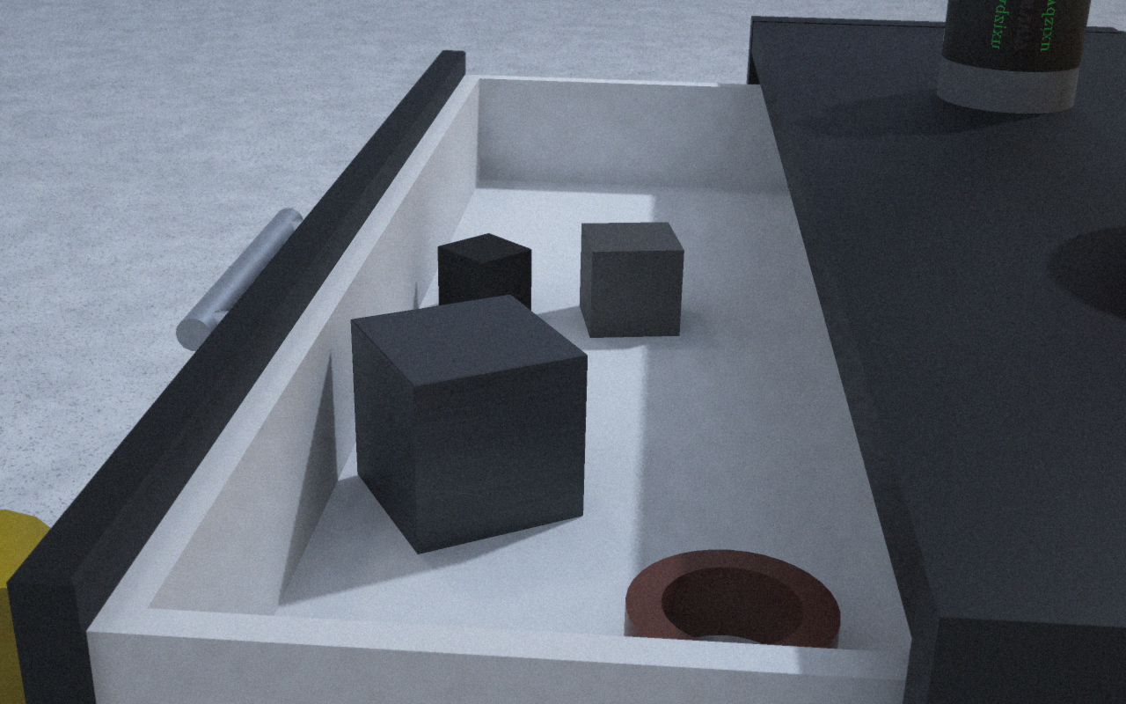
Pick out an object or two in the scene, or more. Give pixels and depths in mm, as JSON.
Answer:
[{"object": "block", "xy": [484, 270], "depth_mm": 503}]

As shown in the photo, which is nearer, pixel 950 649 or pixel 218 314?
pixel 950 649

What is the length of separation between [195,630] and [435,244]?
0.330m

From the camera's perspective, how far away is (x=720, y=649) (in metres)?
0.240

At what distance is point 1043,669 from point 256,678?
5.17 inches

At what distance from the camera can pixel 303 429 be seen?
35.7 cm

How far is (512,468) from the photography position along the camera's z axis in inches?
14.41

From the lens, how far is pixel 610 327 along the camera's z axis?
50.2cm

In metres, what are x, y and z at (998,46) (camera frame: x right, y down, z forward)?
(0.155, -0.109, 0.492)

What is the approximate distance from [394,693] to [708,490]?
17.3 centimetres

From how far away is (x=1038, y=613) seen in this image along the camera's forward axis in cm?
20.0

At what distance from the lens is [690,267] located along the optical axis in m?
0.575

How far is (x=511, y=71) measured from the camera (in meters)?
2.631

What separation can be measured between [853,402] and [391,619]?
0.124 meters

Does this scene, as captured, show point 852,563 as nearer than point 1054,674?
No

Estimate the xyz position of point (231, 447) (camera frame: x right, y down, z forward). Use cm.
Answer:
(-7.4, 2.1, 30.7)

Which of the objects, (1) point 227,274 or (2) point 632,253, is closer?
(1) point 227,274

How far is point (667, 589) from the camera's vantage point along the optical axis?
0.316 meters
